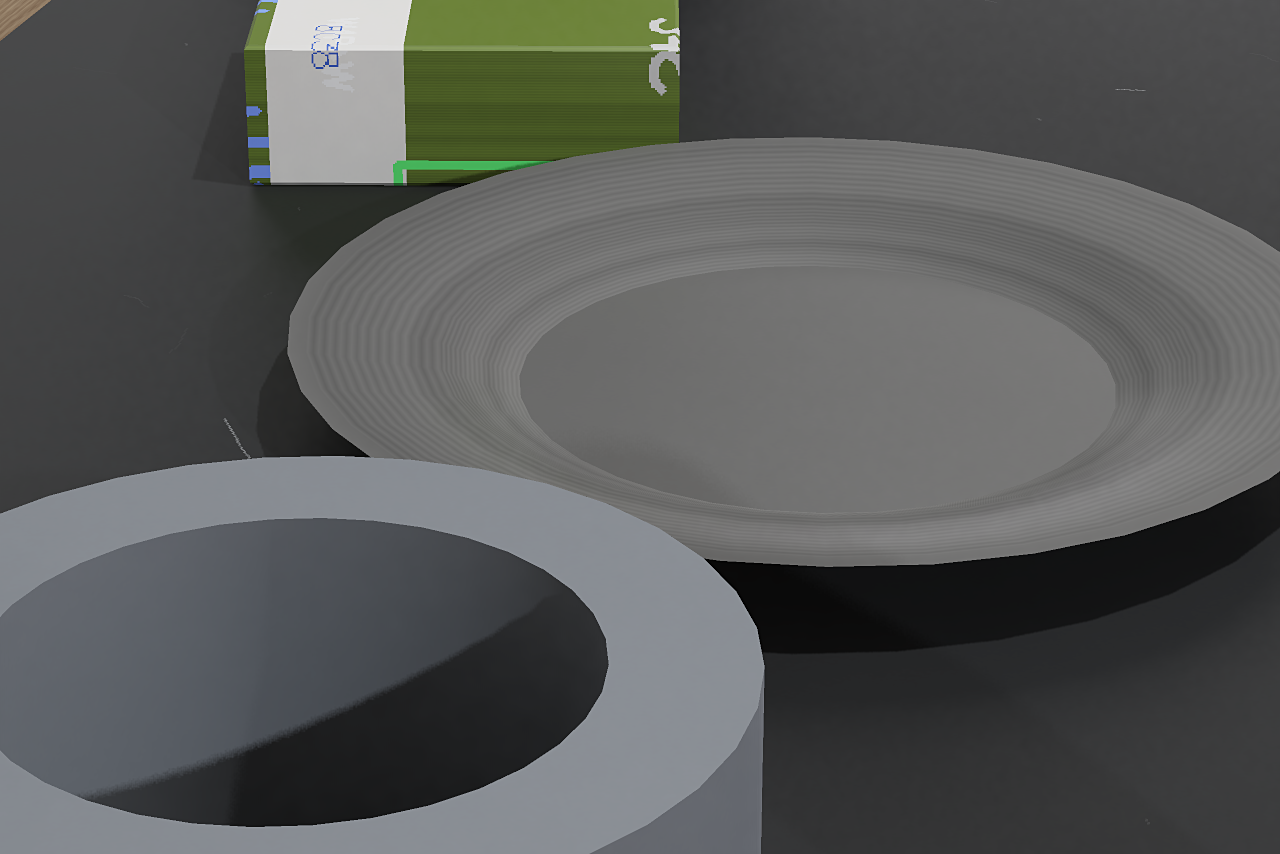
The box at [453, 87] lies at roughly 69.8 centimetres from the camera.
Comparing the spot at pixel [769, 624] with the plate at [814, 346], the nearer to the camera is the spot at pixel [769, 624].
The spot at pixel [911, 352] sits 62.6 centimetres from the camera.
